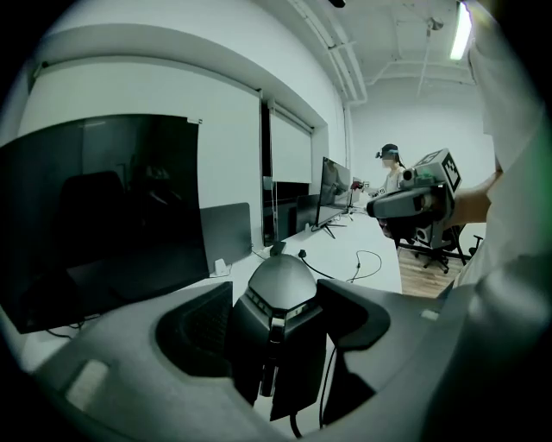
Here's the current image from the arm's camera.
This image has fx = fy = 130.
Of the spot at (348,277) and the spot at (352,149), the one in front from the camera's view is the spot at (348,277).
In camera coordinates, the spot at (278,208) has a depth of 112.9 centimetres.
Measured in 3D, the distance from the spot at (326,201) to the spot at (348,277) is 42.8 centimetres.
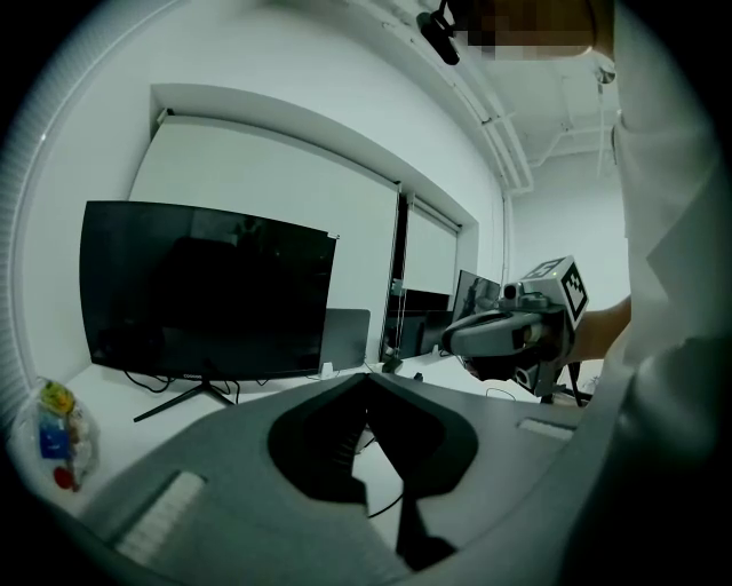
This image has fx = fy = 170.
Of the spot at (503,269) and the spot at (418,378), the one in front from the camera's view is the spot at (418,378).
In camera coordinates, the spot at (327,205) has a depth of 74.8 centimetres.
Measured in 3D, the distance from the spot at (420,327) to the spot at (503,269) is 161.4 centimetres.
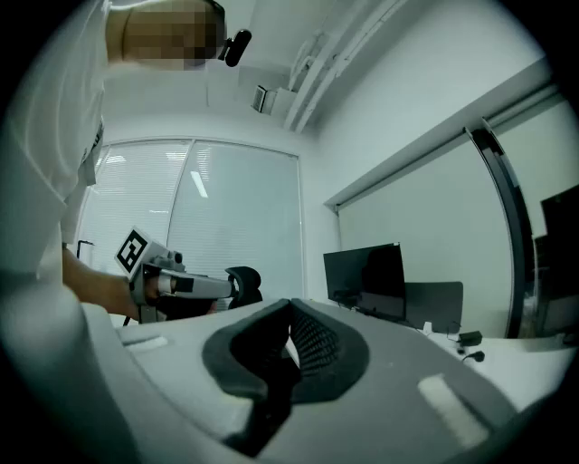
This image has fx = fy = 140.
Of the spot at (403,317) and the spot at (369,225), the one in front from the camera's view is the spot at (403,317).
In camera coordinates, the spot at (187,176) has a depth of 108.2 centimetres.
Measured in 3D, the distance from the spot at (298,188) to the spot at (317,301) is 118.8 centimetres.
